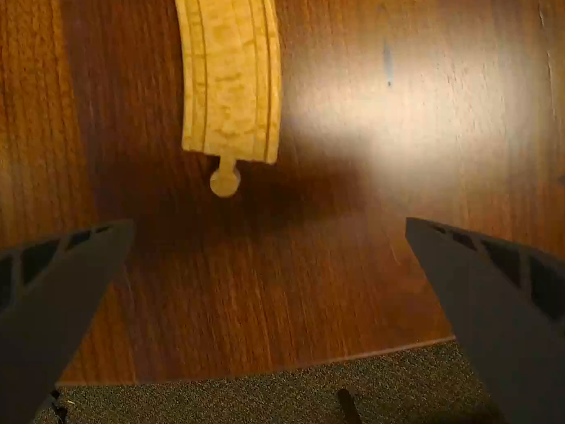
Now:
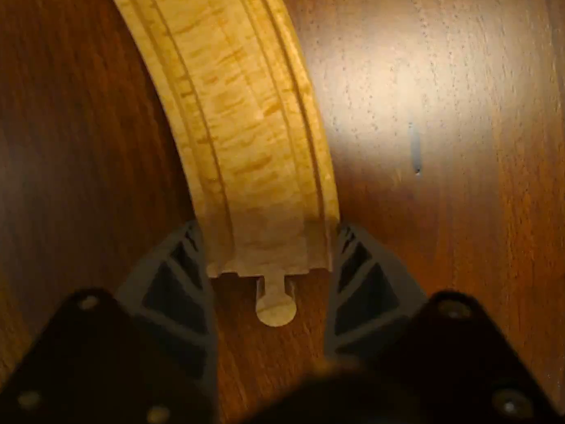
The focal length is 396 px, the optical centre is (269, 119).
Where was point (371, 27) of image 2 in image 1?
out of view
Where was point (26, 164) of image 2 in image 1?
[115, 57]
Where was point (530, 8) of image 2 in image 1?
out of view
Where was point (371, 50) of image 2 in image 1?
out of view
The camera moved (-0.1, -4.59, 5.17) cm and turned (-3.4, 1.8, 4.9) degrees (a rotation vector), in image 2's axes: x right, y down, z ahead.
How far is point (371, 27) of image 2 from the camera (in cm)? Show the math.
Same point in image 1: out of view, so can't triangulate
Depth ≈ 11.4 cm
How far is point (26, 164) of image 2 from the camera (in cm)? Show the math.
Same point in image 1: (115, 57)
Lens distortion: too large to triangulate
Depth ≈ 11.9 cm
